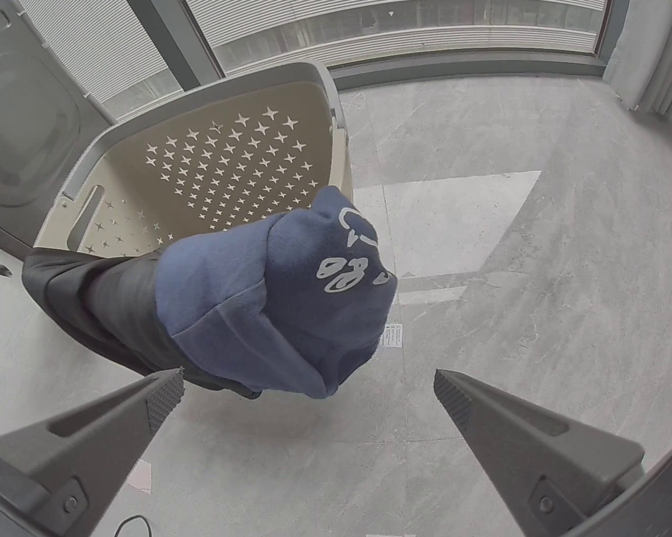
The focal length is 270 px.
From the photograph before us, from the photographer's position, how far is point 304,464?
0.39 meters

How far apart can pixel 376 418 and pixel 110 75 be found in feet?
4.19

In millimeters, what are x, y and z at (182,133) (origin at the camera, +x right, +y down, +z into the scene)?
(-210, -184, 305)

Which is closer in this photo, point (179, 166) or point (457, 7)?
point (179, 166)

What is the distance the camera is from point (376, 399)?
41.5 cm

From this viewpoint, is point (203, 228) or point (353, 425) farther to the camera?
point (203, 228)

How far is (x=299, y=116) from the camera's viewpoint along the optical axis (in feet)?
0.95

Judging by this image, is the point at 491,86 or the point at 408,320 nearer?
the point at 408,320

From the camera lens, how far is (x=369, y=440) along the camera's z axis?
1.285ft

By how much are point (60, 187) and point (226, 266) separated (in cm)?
54.4

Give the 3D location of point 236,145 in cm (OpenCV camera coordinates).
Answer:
(-13.7, -17.1, 33.4)

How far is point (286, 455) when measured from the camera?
0.40 metres

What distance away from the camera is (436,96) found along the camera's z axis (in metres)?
0.69

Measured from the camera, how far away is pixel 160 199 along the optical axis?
0.40 meters

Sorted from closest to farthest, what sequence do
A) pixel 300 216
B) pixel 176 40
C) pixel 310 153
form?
1. pixel 300 216
2. pixel 310 153
3. pixel 176 40

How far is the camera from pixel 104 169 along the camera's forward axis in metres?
0.30

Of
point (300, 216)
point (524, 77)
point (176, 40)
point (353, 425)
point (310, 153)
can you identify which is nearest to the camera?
point (300, 216)

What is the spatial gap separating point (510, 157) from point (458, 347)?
0.46 m

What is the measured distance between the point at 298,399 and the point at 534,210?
58.3 cm

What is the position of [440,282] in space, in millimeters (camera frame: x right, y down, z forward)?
(187, 28, 474)

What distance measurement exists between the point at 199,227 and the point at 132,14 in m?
0.74

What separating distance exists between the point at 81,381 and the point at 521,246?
1069mm

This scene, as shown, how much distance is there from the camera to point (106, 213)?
0.31 meters
